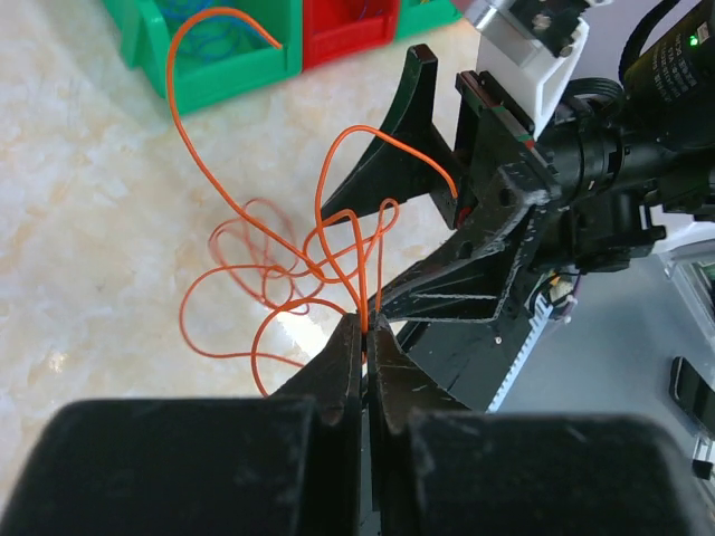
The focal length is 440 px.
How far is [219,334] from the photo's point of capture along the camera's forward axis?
1.089 feet

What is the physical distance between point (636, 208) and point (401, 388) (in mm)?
414

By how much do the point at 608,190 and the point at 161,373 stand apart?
310mm

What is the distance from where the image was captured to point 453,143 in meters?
0.501

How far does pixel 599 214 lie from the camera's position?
1.381 ft

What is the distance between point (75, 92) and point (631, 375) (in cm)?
71.6

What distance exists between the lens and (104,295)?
29.5 centimetres

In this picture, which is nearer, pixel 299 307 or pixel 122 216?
pixel 122 216

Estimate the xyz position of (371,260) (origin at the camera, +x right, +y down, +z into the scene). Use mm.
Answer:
(8, -8, 417)

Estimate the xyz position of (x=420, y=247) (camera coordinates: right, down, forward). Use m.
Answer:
(0.059, -0.022, 0.451)

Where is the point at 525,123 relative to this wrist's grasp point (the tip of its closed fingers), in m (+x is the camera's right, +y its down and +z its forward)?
(0.074, -0.086, 0.052)

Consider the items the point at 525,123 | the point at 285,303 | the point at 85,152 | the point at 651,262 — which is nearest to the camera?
the point at 525,123

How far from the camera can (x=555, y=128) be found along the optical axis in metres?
0.223

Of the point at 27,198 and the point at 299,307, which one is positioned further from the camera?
the point at 299,307

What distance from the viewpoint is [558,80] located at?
0.185 metres

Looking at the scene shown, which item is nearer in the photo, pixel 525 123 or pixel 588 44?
pixel 525 123

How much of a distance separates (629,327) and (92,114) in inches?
27.29

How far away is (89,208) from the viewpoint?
0.298 metres

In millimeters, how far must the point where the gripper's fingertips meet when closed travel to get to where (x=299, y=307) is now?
228

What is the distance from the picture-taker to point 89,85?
1.013 ft

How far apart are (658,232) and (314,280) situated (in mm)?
315

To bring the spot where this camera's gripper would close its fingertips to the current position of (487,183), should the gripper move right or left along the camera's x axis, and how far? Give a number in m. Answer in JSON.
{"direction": "right", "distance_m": 0.062}

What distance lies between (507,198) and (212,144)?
0.254 m

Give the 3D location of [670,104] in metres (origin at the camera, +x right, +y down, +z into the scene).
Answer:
(0.138, -0.074, 0.194)

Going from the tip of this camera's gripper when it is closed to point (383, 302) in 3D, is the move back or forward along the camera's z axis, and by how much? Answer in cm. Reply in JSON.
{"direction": "forward", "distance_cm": 8.4}

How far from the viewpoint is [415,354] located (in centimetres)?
42.5

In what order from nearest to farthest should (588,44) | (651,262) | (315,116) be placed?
1. (315,116)
2. (588,44)
3. (651,262)
